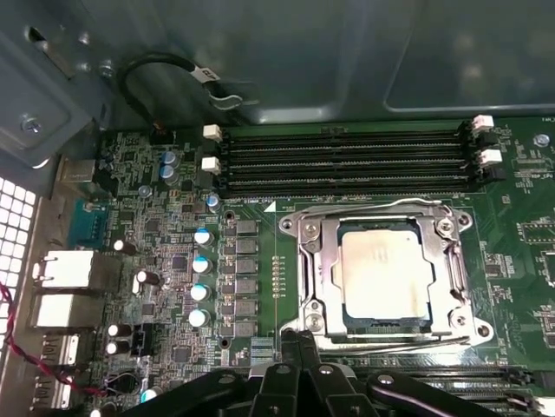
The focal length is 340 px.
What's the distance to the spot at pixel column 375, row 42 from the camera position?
150 mm.
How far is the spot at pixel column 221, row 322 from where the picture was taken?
173 mm.
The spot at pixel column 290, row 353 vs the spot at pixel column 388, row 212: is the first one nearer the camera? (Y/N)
Y.
